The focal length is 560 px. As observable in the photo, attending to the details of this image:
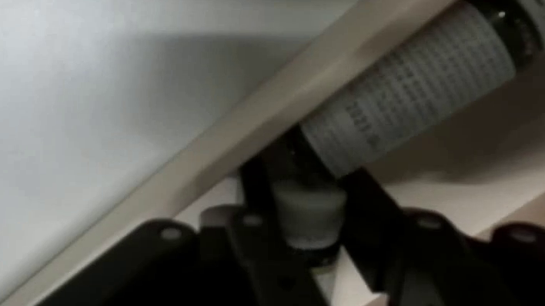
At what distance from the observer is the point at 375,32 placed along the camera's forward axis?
5.30 inches

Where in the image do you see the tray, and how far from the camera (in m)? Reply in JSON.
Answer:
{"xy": [376, 16], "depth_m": 0.140}

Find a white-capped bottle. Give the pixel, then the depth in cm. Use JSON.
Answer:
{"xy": [312, 214], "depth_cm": 14.7}

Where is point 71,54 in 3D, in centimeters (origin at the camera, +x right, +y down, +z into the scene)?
(-5.7, -2.8, 15.3)

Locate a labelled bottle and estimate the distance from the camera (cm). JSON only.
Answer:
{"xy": [412, 81], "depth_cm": 14.6}

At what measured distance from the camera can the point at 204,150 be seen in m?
0.16

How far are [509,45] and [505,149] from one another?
4.5 cm

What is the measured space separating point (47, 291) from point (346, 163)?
0.10 metres

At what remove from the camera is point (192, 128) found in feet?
0.55

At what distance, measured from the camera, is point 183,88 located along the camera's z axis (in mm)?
161

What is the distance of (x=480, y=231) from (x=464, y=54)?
0.07 m

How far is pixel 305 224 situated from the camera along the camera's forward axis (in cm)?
14.7

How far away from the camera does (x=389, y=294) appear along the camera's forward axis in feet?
0.46

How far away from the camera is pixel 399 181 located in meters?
0.18

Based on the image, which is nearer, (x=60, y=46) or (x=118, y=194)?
(x=60, y=46)

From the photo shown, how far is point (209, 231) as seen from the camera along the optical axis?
130 mm

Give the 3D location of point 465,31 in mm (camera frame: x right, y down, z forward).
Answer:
(46, -30, 143)

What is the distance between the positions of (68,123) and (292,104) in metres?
0.07

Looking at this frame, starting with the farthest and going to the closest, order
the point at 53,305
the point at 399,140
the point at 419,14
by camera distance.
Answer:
the point at 399,140
the point at 419,14
the point at 53,305

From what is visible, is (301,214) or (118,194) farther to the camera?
(118,194)
